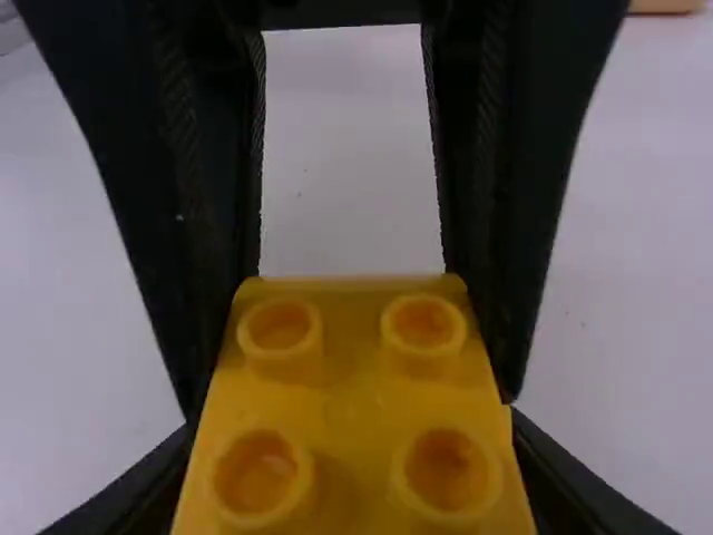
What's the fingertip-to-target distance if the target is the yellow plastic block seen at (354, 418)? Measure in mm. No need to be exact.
48
